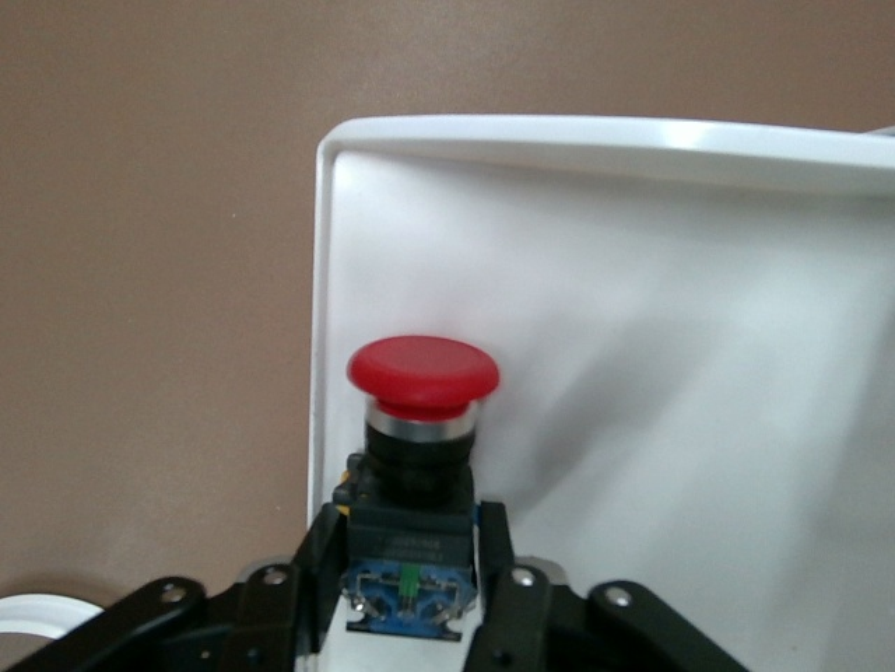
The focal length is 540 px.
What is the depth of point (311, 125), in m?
0.279
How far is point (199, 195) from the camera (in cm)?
28.9
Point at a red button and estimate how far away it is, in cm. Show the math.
Position in the image: (424, 378)
Endpoints: (350, 378), (498, 378)
Size in pixels = 498 - 350 = 148 px
True size ≈ 3.8 cm
Distance from the camera = focal length * true size / size in pixels = 540 * 3.8 / 148 = 13.9 cm
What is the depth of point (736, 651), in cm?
17.2
